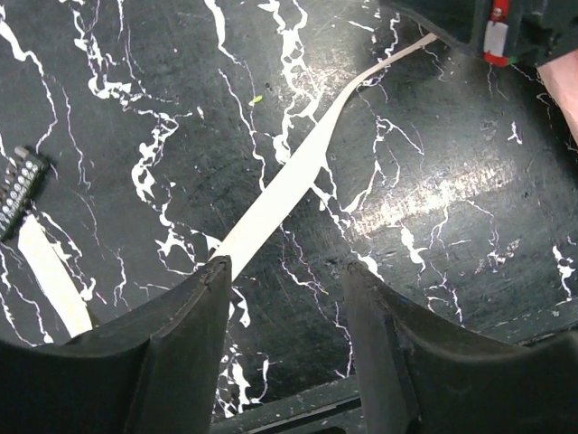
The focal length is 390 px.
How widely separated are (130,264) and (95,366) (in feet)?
0.902

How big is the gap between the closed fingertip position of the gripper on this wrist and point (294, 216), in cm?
14.0

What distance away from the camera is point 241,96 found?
0.897 feet

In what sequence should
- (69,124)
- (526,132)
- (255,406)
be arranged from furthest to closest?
(255,406), (69,124), (526,132)

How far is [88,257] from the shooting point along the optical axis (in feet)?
1.006

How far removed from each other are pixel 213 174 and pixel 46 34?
153mm

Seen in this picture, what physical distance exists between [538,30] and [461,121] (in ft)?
0.534

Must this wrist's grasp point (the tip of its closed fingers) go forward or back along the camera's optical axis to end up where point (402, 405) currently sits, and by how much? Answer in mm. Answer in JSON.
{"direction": "back", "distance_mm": 76}

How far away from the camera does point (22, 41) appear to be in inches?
10.92

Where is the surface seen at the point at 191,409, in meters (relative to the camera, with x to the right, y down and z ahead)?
(-0.024, 0.047, 0.095)

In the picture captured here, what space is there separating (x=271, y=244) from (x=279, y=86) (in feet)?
0.371

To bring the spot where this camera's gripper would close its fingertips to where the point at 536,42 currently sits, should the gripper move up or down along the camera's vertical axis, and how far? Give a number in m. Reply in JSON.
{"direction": "up", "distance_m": 0.070}

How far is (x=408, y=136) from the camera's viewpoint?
10.64 inches

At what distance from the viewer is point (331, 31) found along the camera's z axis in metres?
0.261

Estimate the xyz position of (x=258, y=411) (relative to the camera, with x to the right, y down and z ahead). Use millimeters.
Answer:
(-25, 162, 323)

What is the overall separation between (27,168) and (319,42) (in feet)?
0.753

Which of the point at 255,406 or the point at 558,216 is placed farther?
the point at 255,406

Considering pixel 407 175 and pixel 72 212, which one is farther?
pixel 72 212

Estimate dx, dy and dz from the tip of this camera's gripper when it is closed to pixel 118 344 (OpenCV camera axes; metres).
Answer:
(-0.029, 0.003, -0.081)

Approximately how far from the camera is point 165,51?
27.2cm

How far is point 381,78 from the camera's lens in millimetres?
264

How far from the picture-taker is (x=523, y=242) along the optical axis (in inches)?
10.96

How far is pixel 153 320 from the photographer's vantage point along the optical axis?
0.085 m

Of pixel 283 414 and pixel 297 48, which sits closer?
pixel 297 48

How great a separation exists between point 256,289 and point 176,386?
0.219m

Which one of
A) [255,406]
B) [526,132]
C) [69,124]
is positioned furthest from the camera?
[255,406]

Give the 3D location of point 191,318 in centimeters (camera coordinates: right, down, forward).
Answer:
(-2.3, 2.4, 9.4)
